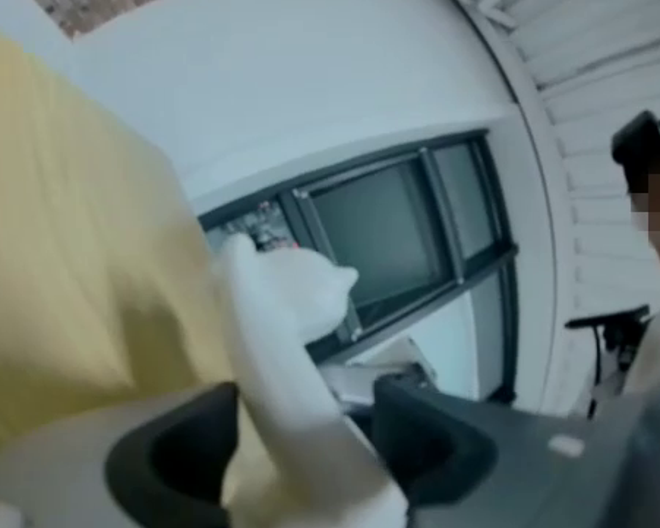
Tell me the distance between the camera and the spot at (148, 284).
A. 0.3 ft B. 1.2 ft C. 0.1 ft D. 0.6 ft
D. 0.6 ft
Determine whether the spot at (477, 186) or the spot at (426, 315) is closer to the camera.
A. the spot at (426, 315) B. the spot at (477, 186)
A. the spot at (426, 315)
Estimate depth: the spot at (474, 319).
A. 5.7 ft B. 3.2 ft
A. 5.7 ft
